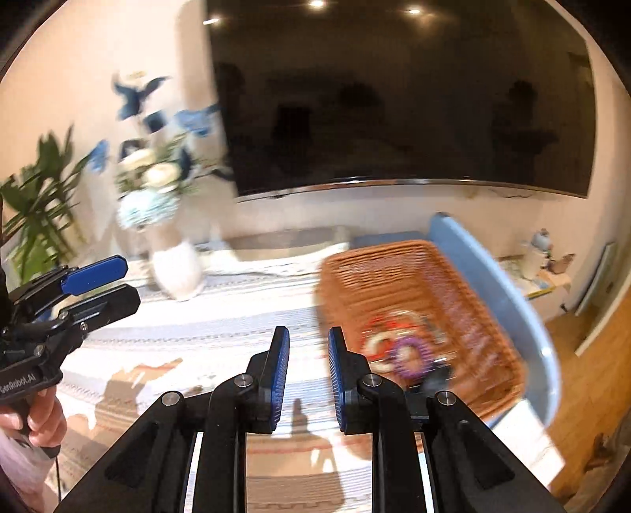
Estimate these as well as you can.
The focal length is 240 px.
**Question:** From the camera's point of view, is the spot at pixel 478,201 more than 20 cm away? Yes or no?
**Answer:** yes

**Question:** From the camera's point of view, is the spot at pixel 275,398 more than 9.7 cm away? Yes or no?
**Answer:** no

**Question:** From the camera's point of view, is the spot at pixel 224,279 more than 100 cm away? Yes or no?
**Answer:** no

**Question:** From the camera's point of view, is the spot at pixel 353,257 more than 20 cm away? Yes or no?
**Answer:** yes

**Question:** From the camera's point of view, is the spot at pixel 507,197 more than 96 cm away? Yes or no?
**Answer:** no

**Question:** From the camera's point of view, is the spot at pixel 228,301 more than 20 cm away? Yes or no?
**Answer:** yes

